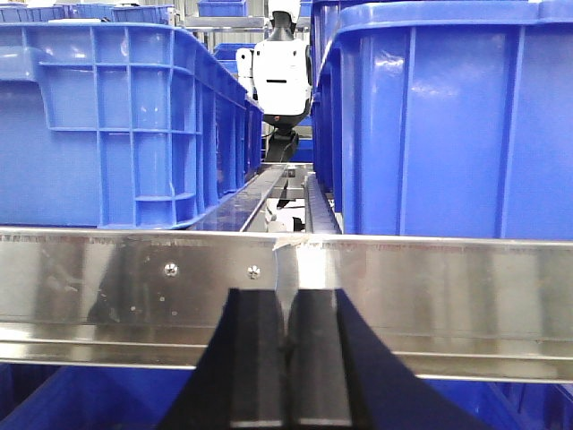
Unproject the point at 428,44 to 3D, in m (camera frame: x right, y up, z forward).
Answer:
(0.089, 0.099, 0.278)

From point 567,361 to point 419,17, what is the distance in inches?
9.59

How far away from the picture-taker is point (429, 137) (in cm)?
29.2

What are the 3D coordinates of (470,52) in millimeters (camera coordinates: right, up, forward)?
(116, 94, 279)

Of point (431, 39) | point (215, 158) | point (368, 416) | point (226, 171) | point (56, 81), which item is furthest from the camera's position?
point (226, 171)

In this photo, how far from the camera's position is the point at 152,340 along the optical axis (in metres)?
0.31

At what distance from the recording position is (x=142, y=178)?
0.35 metres

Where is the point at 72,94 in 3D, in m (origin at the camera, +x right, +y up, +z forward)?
(-0.163, 0.082, 0.338)

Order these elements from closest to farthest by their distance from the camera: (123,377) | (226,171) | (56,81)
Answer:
1. (56,81)
2. (226,171)
3. (123,377)

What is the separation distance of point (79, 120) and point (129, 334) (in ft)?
0.55

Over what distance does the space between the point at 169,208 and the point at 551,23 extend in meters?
0.29

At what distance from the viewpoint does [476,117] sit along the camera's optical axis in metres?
0.29

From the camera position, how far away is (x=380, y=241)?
285mm

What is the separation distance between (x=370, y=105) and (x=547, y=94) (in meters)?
0.11

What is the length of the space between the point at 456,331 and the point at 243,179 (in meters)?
0.46

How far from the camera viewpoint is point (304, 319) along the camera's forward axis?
0.10m

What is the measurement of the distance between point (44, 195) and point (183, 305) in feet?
0.50

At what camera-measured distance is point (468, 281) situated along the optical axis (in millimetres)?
287

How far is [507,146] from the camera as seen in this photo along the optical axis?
289 mm

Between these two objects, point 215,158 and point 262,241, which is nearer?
point 262,241

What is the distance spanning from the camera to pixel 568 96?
28.3 cm

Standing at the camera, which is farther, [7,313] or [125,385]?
[125,385]

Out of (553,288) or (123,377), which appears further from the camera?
(123,377)
